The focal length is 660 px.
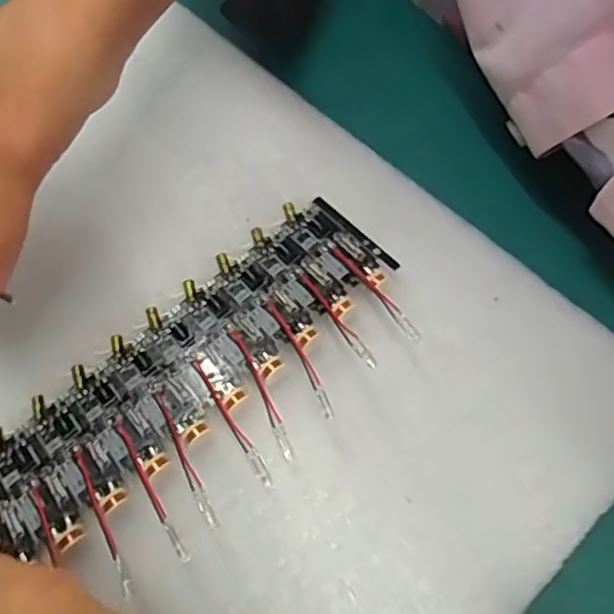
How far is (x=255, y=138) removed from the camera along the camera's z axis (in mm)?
267

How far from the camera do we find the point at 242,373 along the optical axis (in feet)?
0.72

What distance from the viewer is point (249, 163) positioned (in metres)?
0.26

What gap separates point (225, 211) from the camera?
0.25 metres

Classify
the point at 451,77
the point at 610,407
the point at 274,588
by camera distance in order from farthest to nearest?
the point at 451,77 → the point at 610,407 → the point at 274,588

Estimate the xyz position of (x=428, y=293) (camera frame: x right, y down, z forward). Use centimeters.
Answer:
(4.1, -0.6, 23.9)

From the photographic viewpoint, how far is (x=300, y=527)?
0.682 feet

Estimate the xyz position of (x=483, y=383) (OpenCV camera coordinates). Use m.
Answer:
(0.056, 0.024, 0.228)

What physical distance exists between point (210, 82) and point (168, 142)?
37 millimetres

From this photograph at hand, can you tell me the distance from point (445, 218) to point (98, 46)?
0.14m

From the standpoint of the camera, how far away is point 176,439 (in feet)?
0.69

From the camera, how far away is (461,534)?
208 millimetres

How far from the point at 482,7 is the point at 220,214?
0.12 m

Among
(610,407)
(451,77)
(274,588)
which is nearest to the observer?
(274,588)

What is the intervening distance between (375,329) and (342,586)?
0.08 meters

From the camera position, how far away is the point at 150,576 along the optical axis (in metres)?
0.20

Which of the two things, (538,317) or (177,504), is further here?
(538,317)

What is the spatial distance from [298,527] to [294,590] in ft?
0.05

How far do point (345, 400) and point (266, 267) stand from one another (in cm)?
5.3

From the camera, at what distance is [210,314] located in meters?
0.23

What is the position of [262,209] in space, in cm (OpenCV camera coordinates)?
(-1.8, -3.8, 25.2)

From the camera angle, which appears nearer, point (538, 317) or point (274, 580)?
point (274, 580)

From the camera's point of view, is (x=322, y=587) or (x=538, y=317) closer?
(x=322, y=587)
